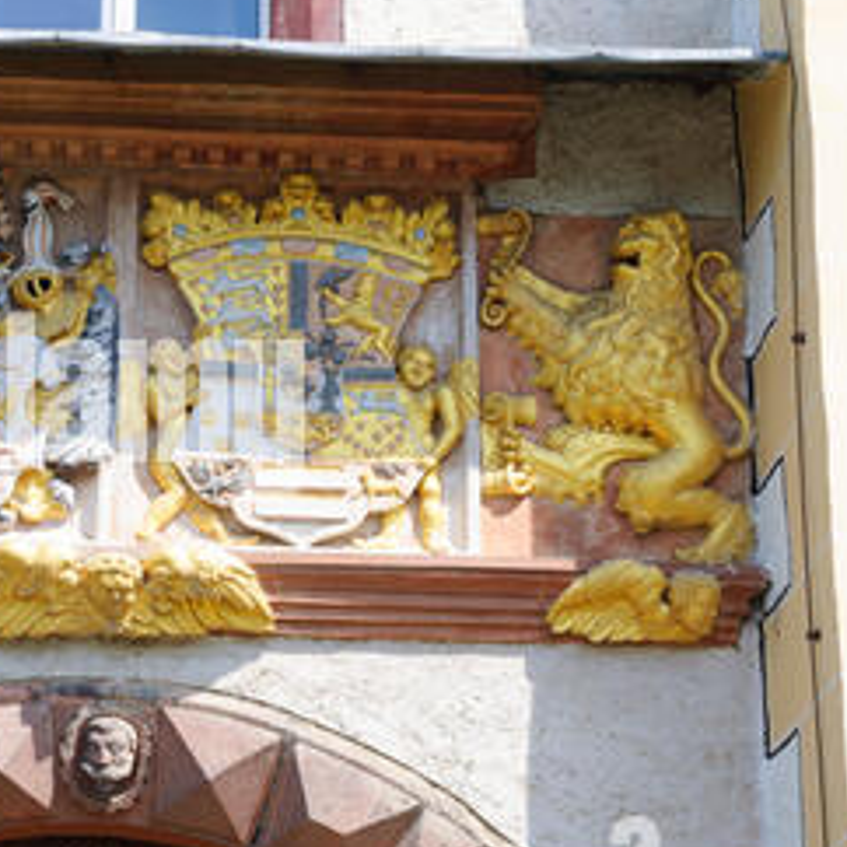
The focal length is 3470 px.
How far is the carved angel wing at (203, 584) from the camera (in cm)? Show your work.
Edge pixels: (132, 616), (276, 614)
Actual size ≈ 36.0 cm
Size in the image = √((276 - 132)² + (616 - 614)²) = 144 px
Depth = focal length × actual size / size in the image = 3470 × 36.0 / 144 = 867.5 cm
